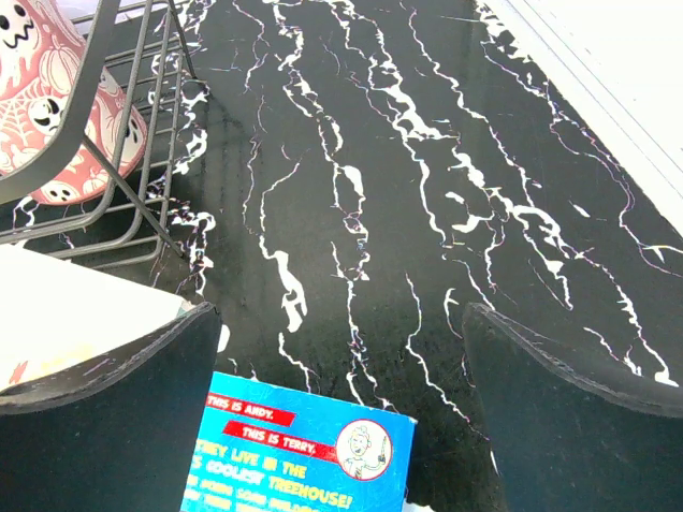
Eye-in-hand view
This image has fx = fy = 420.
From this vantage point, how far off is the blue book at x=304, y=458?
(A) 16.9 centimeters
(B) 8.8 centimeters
(A)
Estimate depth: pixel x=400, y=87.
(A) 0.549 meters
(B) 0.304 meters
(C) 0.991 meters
(B)
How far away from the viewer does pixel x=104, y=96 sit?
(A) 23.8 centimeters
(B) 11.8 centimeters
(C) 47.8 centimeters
(A)
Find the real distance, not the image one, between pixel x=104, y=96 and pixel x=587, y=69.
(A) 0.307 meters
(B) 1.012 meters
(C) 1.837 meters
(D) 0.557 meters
(A)
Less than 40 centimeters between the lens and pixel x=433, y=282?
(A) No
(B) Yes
(B)
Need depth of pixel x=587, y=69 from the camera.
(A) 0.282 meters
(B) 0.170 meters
(A)
